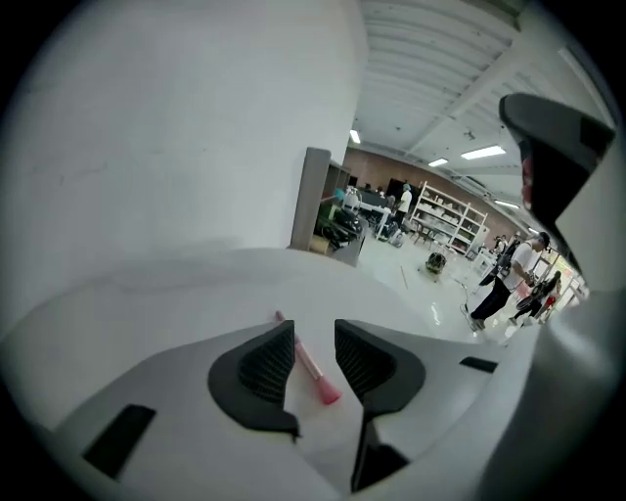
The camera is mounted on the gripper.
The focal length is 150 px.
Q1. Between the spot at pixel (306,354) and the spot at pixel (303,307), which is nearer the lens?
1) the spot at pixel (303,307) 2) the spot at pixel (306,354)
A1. 2) the spot at pixel (306,354)

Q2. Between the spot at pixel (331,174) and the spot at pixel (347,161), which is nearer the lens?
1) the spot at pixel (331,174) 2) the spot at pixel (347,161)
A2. 1) the spot at pixel (331,174)

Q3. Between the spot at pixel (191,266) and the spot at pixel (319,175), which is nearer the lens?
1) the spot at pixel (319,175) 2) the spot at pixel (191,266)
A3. 2) the spot at pixel (191,266)

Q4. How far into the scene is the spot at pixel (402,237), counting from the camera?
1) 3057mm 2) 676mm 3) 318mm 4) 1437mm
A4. 1) 3057mm

